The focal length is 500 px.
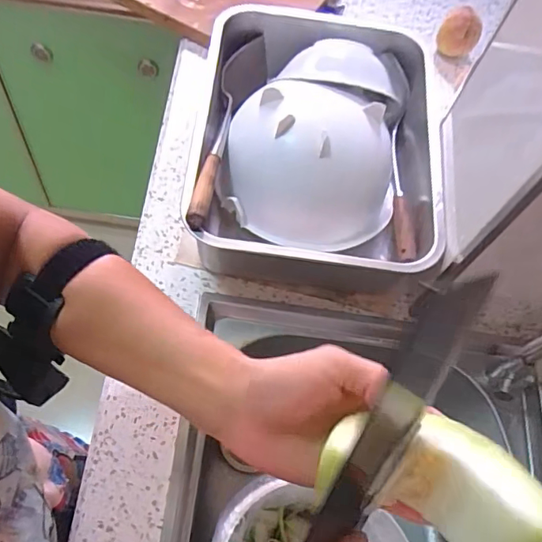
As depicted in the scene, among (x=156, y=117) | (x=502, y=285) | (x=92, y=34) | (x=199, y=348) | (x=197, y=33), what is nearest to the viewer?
(x=199, y=348)

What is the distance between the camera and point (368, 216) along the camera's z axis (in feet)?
2.103

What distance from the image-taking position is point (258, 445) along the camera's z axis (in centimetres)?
27.5

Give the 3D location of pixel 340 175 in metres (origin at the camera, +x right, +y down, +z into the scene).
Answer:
(0.076, -0.103, 0.606)

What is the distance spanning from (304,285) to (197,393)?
0.357m

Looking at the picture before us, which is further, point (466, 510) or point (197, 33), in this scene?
point (197, 33)

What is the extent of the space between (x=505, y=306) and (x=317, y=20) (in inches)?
17.97

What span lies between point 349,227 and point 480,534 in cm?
44.0

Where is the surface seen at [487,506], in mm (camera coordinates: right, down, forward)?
(103, 114, 236)

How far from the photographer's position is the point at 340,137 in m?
0.597

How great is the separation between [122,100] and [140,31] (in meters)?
0.152

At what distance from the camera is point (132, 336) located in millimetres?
302

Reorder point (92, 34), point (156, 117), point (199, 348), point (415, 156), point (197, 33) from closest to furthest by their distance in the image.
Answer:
point (199, 348) → point (415, 156) → point (197, 33) → point (92, 34) → point (156, 117)

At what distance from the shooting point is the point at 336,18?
0.750 metres

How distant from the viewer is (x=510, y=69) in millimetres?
721

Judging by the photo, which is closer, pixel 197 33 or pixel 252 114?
pixel 252 114

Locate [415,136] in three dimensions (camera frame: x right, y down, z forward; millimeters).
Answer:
(185, -169, 717)

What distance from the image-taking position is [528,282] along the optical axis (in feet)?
1.903

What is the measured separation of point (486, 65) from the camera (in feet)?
2.442

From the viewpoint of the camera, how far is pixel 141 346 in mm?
299

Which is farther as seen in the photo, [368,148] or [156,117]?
[156,117]

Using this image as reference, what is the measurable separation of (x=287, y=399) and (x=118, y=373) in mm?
121

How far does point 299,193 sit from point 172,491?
14.50 inches
